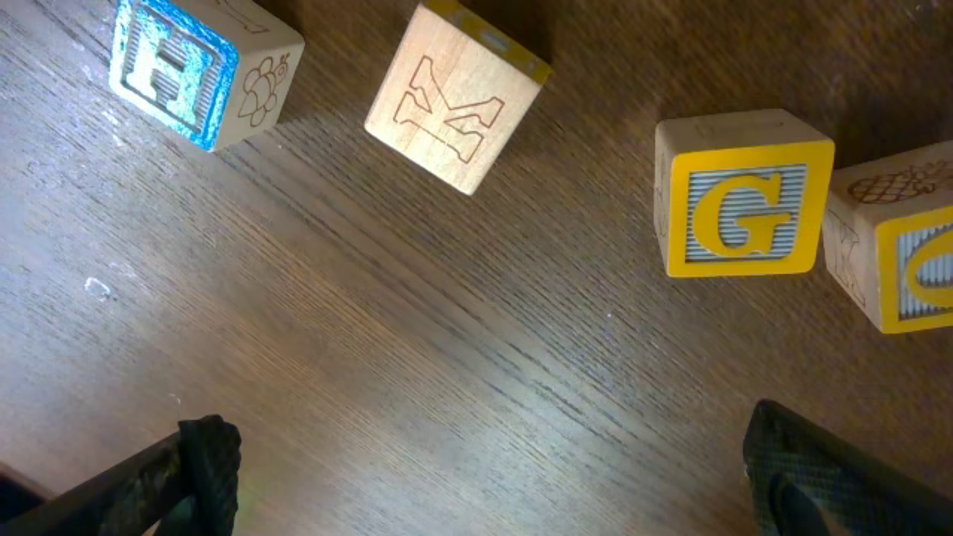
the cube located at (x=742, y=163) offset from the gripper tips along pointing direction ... 1 inch.
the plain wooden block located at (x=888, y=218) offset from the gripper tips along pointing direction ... 1 inch.
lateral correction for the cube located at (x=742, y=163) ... Right.
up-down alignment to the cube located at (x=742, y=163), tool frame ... It's 4.8 cm up.
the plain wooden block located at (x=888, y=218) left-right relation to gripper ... Right.
